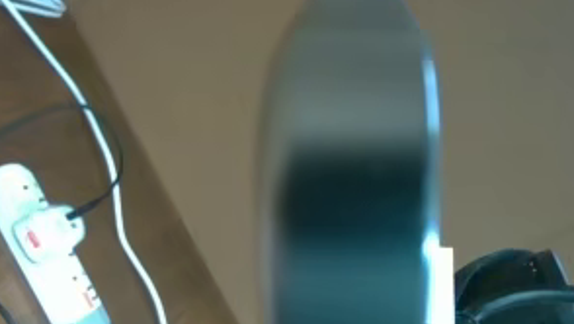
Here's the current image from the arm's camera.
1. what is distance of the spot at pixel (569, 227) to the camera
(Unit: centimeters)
81.0
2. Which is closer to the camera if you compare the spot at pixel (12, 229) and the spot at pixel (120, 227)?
spot at pixel (12, 229)
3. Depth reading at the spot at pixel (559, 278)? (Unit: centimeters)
25.0
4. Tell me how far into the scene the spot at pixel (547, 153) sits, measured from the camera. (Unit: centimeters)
80.6
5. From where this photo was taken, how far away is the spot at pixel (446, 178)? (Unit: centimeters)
84.4
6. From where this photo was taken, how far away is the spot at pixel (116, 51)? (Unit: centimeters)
95.5
